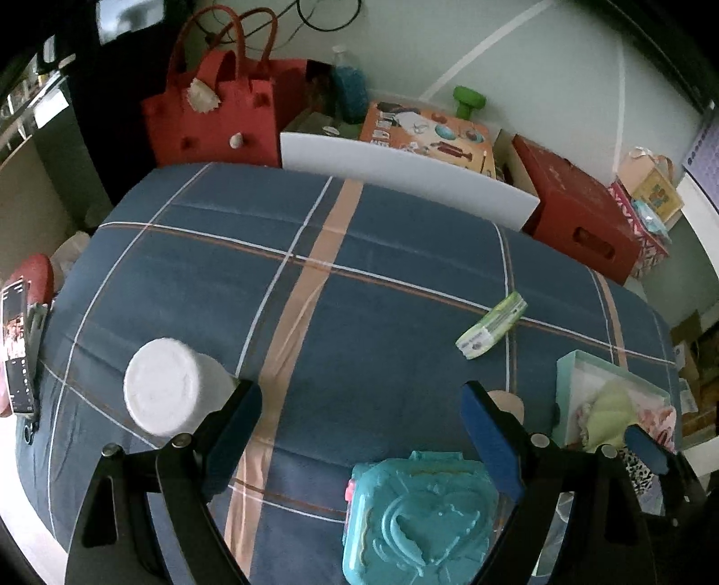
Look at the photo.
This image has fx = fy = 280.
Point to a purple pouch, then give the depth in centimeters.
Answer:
Purple pouch not found.
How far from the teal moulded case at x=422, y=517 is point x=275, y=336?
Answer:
Approximately 17.8 centimeters.
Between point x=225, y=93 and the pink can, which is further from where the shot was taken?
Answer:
Not visible.
